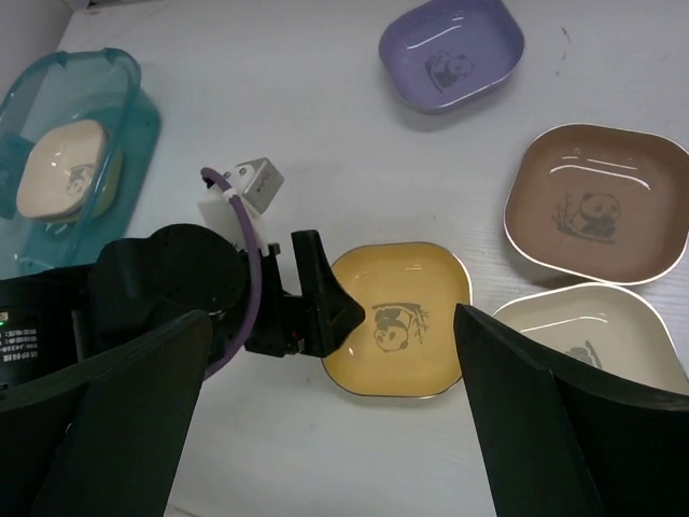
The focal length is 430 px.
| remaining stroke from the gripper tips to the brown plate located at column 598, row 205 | 21 cm. |
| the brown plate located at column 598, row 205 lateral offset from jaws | 24 cm to the right. |
